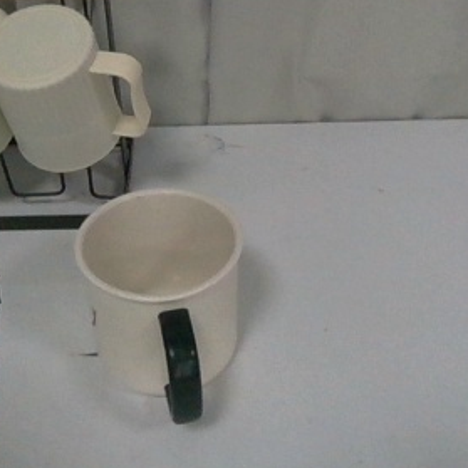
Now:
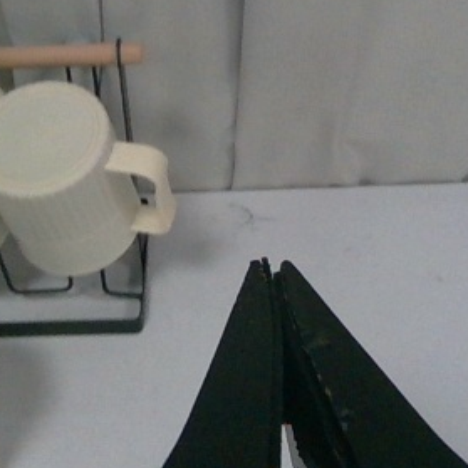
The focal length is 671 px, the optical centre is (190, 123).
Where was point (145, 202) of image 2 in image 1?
[126, 113]
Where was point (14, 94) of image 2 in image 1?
[16, 14]
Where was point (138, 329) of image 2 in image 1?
hidden
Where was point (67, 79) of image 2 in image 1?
[61, 4]
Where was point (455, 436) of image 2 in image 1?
[377, 301]
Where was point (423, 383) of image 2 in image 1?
[356, 264]
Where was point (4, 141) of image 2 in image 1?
[7, 48]
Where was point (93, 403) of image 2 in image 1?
[79, 276]
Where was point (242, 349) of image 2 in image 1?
on the gripper
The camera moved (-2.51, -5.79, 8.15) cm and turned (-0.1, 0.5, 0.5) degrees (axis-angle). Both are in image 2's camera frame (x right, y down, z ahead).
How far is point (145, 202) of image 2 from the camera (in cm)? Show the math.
Same point in image 1: (126, 113)
Lens distortion: small
Without the rotation = (126, 113) rotated by (0.1, -0.5, -0.5) degrees = (120, 112)
Parallax in y = 112 − 202 = -90 px
Pixels from centre = 112 − 123 = -11 px
Depth = (focal length × move down − pixels from centre × move ahead) ÷ parallax = (671 × (-5.79) − (-11) × 8.15) ÷ (-90) = (-3885.09 − (-89.65)) ÷ (-90) = -3795.44 ÷ (-90) = 42.2 cm
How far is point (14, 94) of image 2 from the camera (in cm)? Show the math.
Same point in image 1: (16, 14)
Lens distortion: small
Without the rotation = (16, 14) rotated by (0.1, -0.5, -0.5) degrees = (9, 14)
Parallax in y = 14 − 94 = -80 px
Pixels from centre = 14 − 123 = -109 px
Depth = (focal length × move down − pixels from centre × move ahead) ÷ parallax = (671 × (-5.79) − (-109) × 8.15) ÷ (-80) = (-3885.09 − (-888.35)) ÷ (-80) = -2996.74 ÷ (-80) = 37.5 cm
